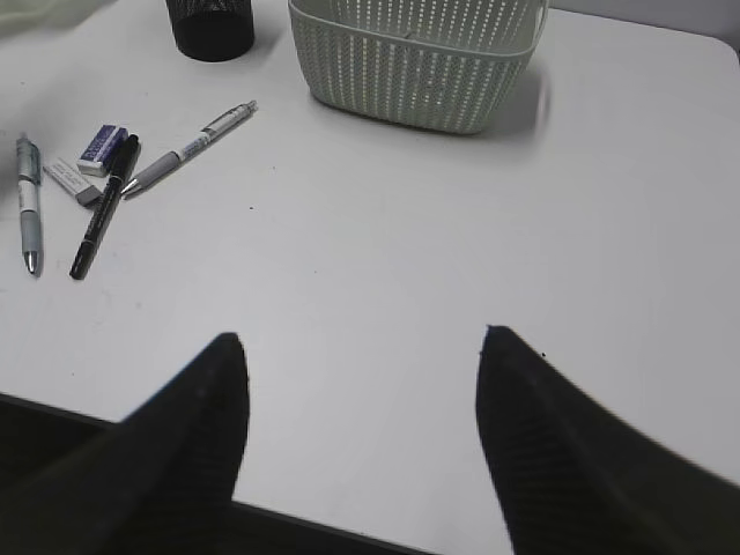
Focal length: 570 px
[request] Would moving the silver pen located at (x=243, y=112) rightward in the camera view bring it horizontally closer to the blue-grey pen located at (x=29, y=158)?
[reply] No
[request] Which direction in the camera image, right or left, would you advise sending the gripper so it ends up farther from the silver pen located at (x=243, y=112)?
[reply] Right
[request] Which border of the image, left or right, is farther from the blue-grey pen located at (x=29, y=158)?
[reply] Right
